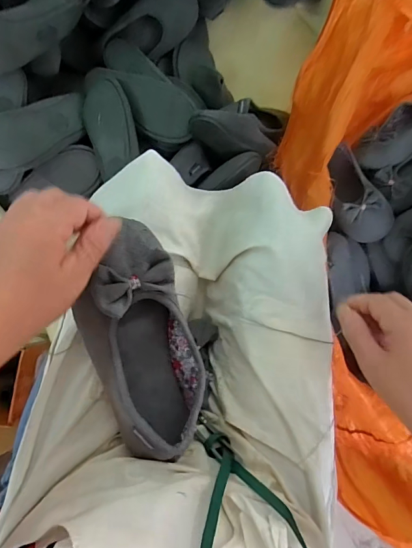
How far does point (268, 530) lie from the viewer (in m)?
0.26

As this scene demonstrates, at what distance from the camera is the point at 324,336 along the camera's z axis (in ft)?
1.39

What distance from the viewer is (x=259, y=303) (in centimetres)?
40.8

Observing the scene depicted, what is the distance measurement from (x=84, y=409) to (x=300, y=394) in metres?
0.23

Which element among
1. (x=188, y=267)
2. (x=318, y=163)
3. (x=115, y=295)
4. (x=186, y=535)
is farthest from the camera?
(x=318, y=163)

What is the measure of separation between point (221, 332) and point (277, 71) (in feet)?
2.46

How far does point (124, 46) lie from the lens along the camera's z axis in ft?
2.46

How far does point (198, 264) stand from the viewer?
1.465 ft

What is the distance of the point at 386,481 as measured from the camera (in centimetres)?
69.6

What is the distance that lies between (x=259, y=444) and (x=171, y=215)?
0.26 metres

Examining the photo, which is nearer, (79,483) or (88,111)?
(79,483)

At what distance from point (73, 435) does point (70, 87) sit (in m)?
0.73

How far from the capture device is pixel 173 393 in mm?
384

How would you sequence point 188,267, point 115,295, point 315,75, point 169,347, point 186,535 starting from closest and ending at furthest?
point 186,535
point 115,295
point 169,347
point 188,267
point 315,75

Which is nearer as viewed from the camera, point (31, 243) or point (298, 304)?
point (31, 243)

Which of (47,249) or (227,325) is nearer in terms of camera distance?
(47,249)

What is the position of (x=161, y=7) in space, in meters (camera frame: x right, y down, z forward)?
(-0.088, -0.534, 0.753)

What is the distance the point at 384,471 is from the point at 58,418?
617 mm

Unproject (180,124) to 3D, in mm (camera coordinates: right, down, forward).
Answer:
(-49, -283, 711)

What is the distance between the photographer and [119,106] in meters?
0.69

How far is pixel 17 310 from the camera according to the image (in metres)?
0.26

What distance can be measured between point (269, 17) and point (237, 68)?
139mm

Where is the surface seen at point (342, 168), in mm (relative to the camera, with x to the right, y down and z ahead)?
(288, -223, 793)
